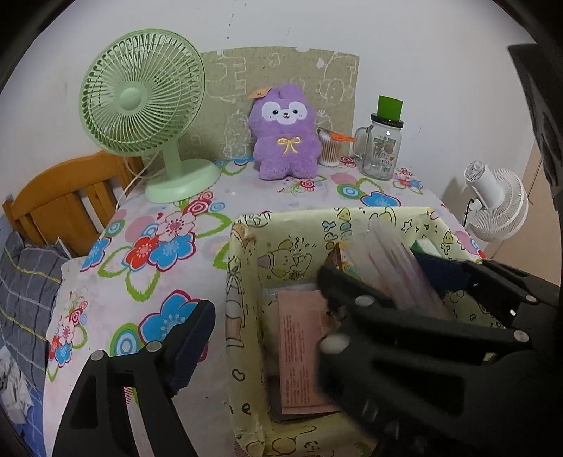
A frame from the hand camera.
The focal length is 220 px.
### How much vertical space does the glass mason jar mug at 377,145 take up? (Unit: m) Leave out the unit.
0.128

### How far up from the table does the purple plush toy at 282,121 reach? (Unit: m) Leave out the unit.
0.165

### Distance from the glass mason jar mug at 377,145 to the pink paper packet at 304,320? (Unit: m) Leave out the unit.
0.401

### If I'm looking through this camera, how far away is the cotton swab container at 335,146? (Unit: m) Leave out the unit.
0.434

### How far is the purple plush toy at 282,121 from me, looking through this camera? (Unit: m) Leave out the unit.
0.366

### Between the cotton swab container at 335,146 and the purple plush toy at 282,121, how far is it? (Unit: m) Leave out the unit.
0.137

